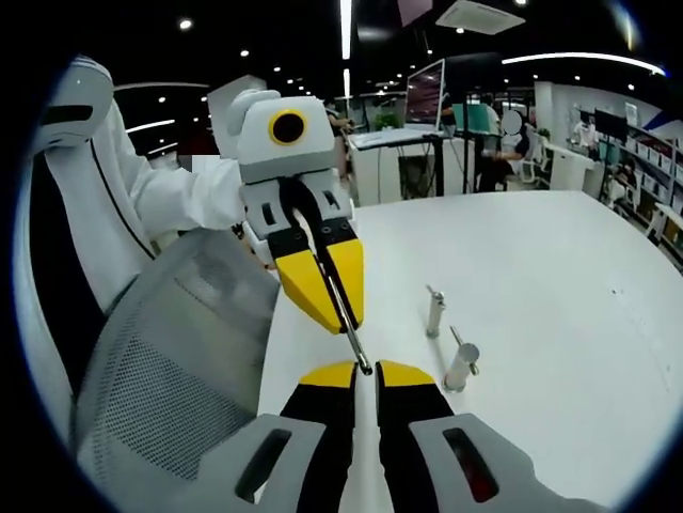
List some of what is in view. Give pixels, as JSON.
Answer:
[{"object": "thin cotter pin", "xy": [343, 305]}]

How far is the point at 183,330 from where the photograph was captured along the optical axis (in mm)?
210

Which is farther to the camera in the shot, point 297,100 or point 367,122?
point 367,122

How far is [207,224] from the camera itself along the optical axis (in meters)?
0.26

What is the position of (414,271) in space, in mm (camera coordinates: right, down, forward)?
(94, 16, 351)

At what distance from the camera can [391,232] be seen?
46.4cm

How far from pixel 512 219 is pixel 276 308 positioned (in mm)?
539

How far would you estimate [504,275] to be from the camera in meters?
0.31

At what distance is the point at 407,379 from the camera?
3.33 inches

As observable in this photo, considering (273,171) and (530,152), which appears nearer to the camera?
(273,171)

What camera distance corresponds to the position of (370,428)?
17.2 centimetres

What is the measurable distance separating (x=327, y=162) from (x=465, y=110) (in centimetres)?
174.5

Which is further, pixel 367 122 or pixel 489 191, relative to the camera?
pixel 367 122

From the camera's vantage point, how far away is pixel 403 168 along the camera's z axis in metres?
1.90

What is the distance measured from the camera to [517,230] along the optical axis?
15.97 inches

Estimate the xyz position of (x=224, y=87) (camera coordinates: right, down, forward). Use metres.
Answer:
(-2.530, -3.394, 2.862)

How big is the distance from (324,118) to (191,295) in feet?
0.86

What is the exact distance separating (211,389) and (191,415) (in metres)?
0.05
